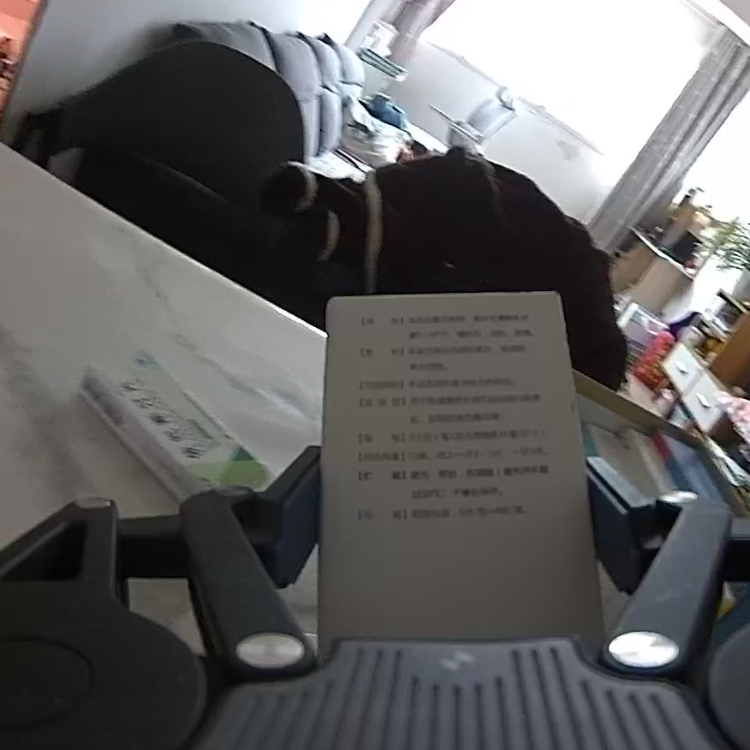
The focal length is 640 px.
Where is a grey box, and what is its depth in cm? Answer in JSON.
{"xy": [454, 455], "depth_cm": 12.6}
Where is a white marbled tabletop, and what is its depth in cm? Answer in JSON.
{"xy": [26, 344], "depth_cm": 32.5}
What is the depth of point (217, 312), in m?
0.493
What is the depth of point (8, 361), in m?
0.304
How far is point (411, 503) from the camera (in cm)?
12.0
